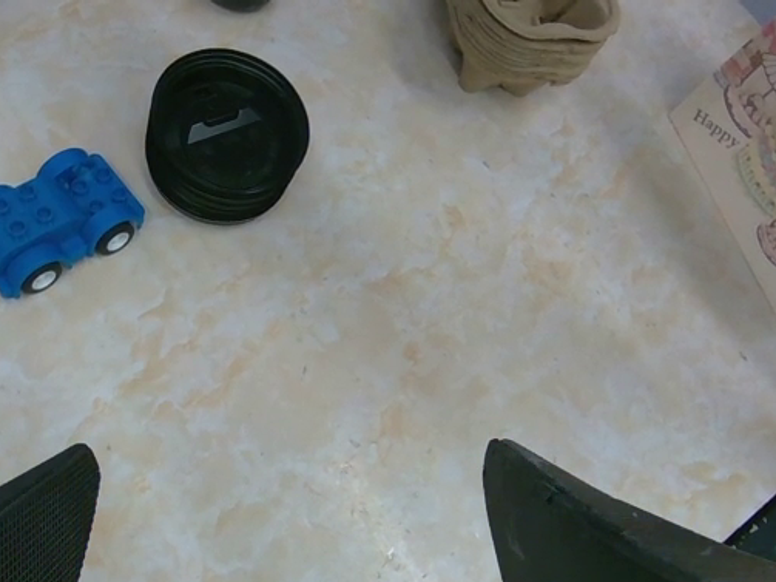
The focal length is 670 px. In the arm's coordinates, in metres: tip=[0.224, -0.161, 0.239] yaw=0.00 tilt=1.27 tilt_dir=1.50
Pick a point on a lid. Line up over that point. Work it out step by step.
Lid: at (227, 119)
Going straight down, the gripper lands at: (200, 566)
Error right in the image ≈ -0.002 m
Error up in the image ≈ 0.248 m
Image right, in the arm's axes = (cos(yaw), sin(yaw)) = (cos(0.00), sin(0.00)) = (1.000, 0.000)
Image up, in the arm's axes = (-sin(yaw), cos(yaw)) = (0.000, 1.000)
Move = error right × image right + error up × image up = -0.002 × (1.000, 0.000) + 0.248 × (0.000, 1.000) = (-0.002, 0.248) m
New position = tip + move = (0.224, -0.161) + (-0.002, 0.248) = (0.222, 0.087) m
Distance to move = √((-0.002)² + 0.248²) = 0.248 m
Lined up before the move (within 0.02 m)? 0.248 ≥ 0.02, so no
